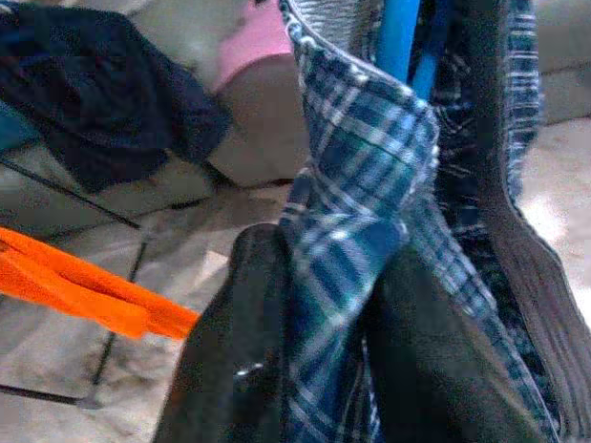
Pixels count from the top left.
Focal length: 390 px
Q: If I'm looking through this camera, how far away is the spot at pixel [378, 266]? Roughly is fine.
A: About 70 mm
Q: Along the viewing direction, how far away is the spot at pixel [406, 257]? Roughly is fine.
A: About 72 mm
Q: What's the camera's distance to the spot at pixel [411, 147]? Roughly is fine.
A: About 74 mm
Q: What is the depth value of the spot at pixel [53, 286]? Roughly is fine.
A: About 525 mm
